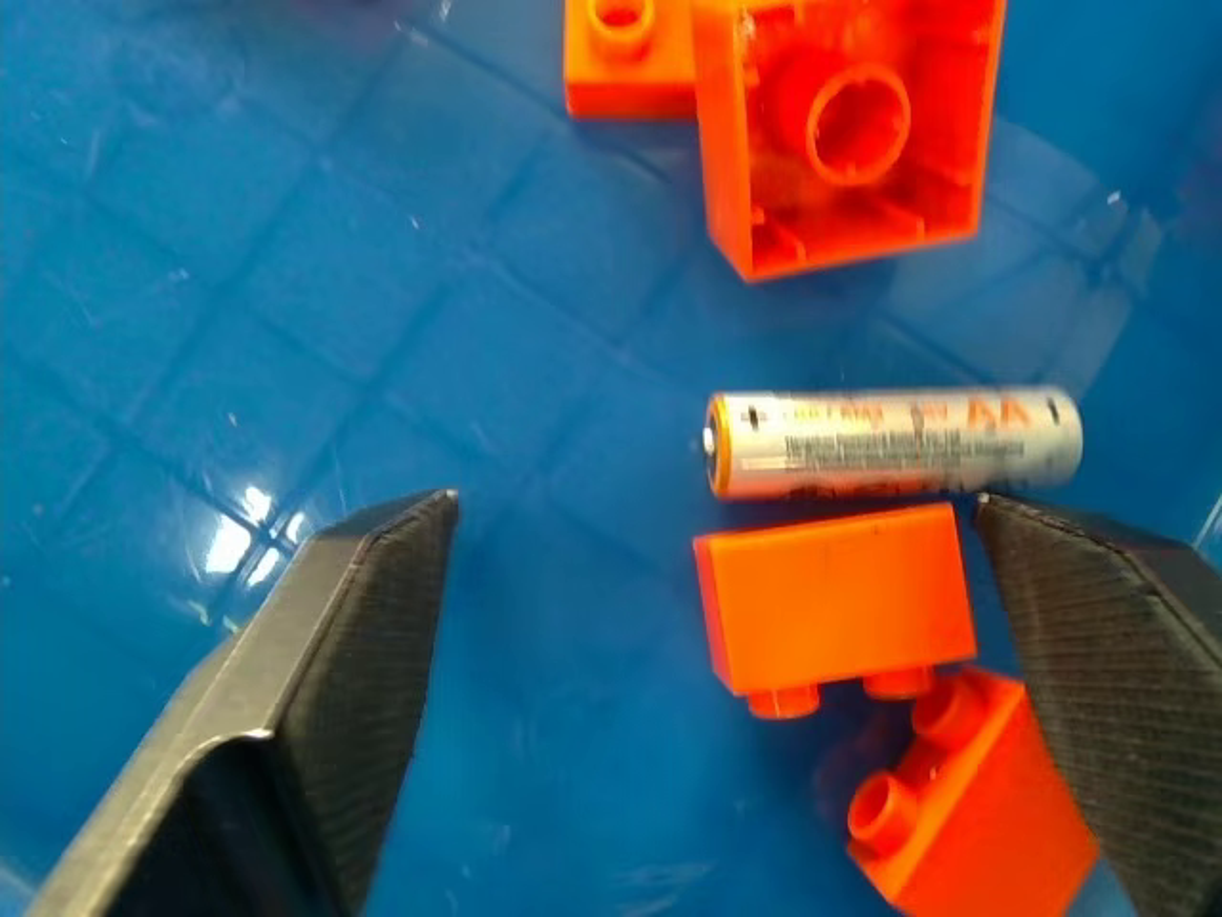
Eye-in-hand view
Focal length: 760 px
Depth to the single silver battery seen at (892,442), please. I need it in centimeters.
Somewhere near 10 centimeters.

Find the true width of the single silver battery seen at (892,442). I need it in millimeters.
About 14 millimeters.

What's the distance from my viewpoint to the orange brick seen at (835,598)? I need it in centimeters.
The depth is 10 centimeters.

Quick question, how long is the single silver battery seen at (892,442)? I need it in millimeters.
Best guess, 53 millimeters.

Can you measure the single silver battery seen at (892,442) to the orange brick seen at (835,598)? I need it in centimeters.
It's about 2 centimeters.

